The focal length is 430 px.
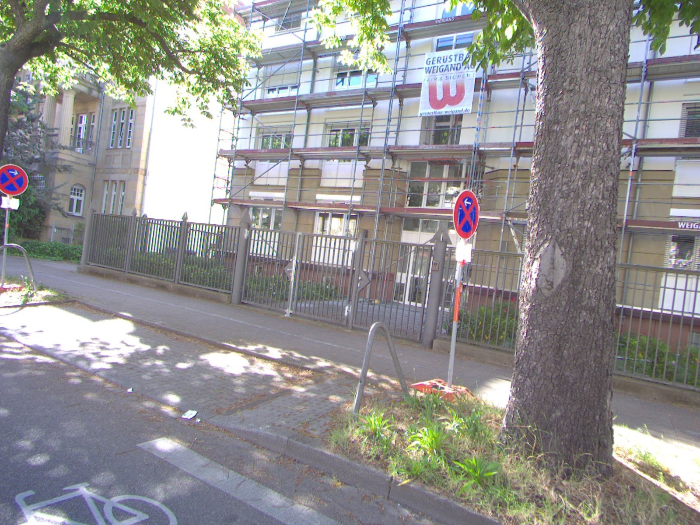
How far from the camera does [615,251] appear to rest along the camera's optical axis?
3.06 metres

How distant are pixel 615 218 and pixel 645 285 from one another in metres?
4.36

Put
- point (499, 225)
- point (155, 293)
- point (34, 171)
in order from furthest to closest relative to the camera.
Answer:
point (34, 171) → point (499, 225) → point (155, 293)

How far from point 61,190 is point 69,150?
103 inches

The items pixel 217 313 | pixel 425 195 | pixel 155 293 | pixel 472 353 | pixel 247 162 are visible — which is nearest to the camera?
pixel 472 353

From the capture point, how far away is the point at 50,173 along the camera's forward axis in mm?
25536

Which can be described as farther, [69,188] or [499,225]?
[69,188]

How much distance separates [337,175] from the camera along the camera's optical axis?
17.4 m

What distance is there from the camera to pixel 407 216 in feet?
48.4

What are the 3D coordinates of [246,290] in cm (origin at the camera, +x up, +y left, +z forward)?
(-70, 268, 1147)

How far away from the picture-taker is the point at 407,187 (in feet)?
52.5

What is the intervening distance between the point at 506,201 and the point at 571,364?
36.9ft

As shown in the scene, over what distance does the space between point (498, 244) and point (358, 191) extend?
5.69 meters

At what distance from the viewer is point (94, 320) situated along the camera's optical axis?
8272 mm

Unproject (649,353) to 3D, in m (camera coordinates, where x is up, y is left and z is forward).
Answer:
(-1.38, -4.74, 6.51)

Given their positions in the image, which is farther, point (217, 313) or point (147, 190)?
point (147, 190)

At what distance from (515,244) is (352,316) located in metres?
5.75

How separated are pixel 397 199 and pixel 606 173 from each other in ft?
42.9

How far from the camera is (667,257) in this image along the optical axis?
36.5 feet

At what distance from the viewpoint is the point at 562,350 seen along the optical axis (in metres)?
3.09

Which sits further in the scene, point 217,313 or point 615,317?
point 217,313

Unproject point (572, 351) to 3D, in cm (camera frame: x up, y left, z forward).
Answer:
(-63, -164, 305)

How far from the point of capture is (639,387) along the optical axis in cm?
626
